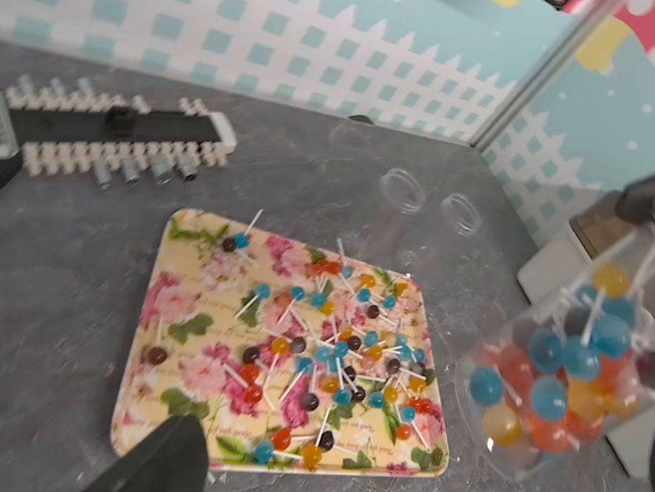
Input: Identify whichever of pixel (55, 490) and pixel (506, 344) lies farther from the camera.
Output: pixel (55, 490)
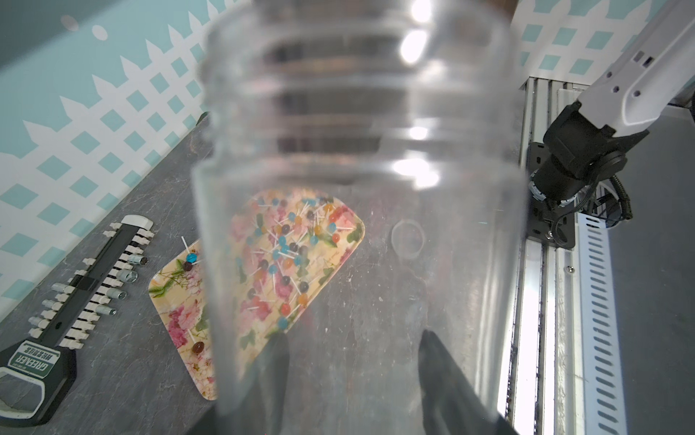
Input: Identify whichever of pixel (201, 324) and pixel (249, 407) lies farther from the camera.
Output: pixel (201, 324)
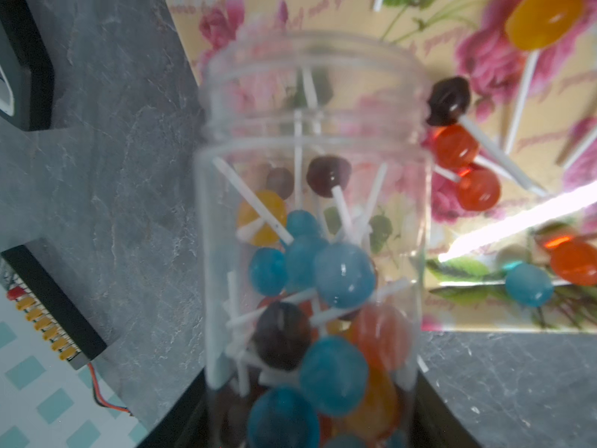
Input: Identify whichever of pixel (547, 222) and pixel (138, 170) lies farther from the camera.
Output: pixel (138, 170)
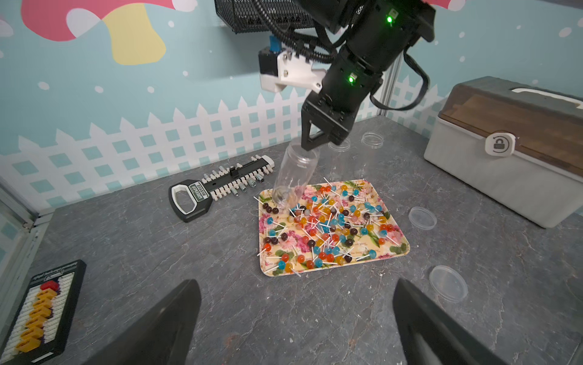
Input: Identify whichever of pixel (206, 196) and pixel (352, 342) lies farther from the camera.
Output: pixel (206, 196)
